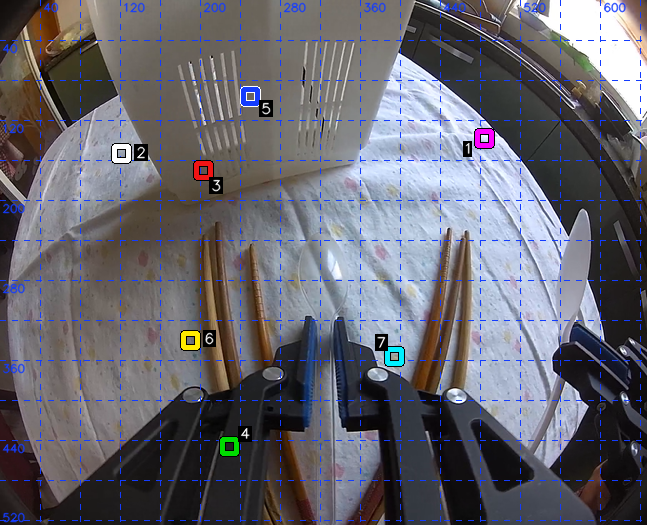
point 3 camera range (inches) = 5.0
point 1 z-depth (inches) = 8.6
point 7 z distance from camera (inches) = 5.0
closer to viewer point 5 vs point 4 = point 4
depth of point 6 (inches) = 4.7
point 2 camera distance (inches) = 6.5
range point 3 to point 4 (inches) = 5.3
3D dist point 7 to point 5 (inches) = 5.9
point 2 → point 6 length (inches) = 7.6
